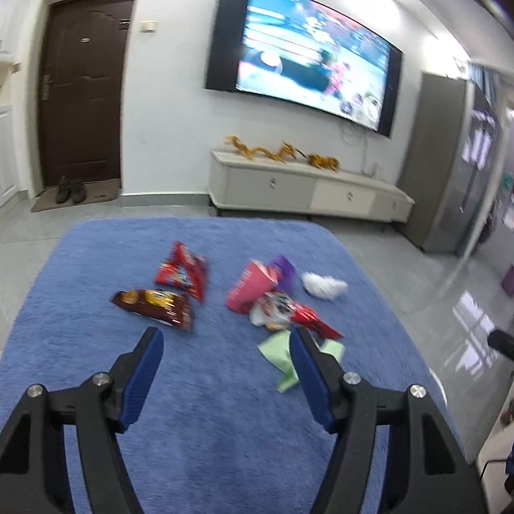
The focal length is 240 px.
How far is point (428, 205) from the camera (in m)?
1.55
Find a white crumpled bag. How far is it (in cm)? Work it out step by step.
Location: (323, 284)
Edges: (321, 299), (325, 275)
Span in the image = √((325 − 321)² + (299 − 275)²) = 24 px
Actual span ≈ 3.6 cm
Distance from the camera = focal length × actual span ÷ span in the image = 240 × 3.6 ÷ 24 = 36.0 cm
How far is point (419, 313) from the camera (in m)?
1.05
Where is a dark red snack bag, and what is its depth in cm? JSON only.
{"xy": [154, 306], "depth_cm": 26.8}
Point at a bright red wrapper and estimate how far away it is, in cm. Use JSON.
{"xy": [182, 270], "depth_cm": 32.1}
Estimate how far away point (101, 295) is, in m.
0.30
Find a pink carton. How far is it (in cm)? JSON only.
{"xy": [248, 286], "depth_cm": 29.2}
